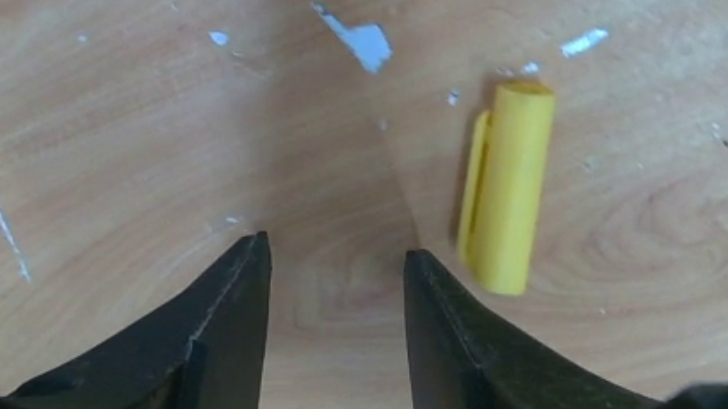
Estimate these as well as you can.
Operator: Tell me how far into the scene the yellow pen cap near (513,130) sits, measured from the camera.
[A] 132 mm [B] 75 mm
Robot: A
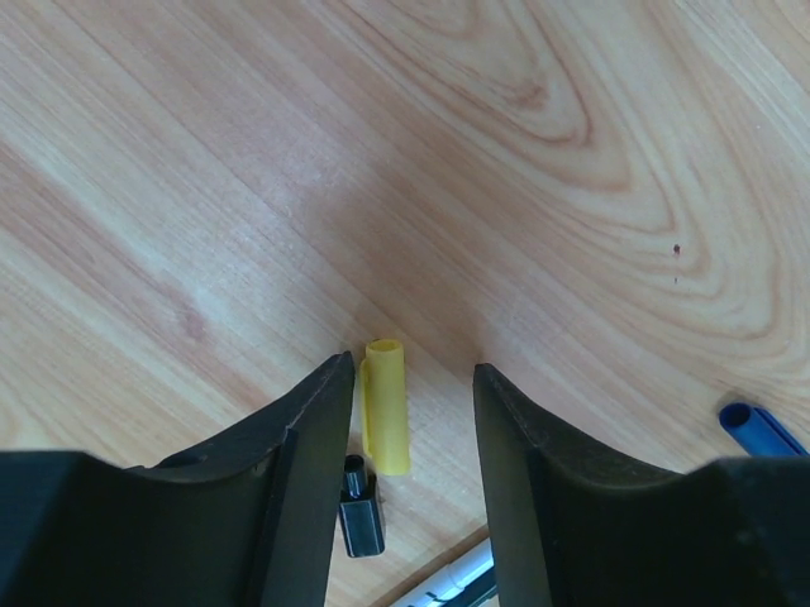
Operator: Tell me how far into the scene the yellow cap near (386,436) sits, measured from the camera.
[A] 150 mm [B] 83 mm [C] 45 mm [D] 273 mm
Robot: A
